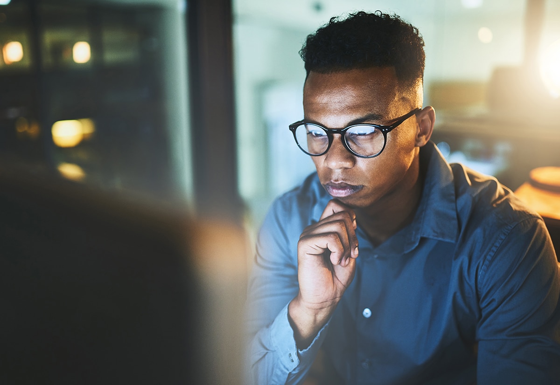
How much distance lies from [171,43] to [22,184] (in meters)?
1.79

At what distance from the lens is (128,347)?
2012mm

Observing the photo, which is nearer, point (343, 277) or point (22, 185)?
point (343, 277)

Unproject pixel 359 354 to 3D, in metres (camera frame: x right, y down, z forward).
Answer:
(0.14, 0.29, 0.79)

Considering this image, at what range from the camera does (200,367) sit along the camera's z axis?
1.44m

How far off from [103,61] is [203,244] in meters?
1.87

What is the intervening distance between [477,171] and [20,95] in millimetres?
3551

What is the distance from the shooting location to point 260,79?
2.09 m

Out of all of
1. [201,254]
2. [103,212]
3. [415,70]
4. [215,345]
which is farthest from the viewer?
[103,212]

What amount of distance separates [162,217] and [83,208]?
781 mm

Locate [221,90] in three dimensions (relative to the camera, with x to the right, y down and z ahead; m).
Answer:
(-0.29, -0.51, 2.19)

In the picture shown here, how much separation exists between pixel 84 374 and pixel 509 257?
5.98ft

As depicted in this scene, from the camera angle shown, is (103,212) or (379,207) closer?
(379,207)

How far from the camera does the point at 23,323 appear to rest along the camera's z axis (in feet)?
7.71

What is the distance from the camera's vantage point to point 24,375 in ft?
6.33

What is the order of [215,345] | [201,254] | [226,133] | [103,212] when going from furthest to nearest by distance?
1. [103,212]
2. [201,254]
3. [226,133]
4. [215,345]

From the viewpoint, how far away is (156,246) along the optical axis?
305cm

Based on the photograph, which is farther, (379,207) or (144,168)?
(144,168)

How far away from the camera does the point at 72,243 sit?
316cm

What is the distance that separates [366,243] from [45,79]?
11.5 feet

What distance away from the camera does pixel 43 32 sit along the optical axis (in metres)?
3.38

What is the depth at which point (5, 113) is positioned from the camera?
11.1 ft

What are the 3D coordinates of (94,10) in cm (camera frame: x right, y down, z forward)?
(-151, -148, 357)
